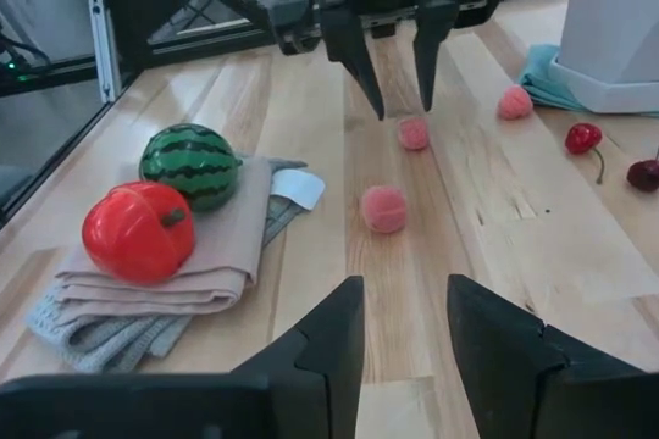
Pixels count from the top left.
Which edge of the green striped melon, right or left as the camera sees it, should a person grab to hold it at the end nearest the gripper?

right

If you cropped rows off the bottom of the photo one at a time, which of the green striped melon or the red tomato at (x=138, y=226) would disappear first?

the red tomato

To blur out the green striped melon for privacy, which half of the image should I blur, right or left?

left

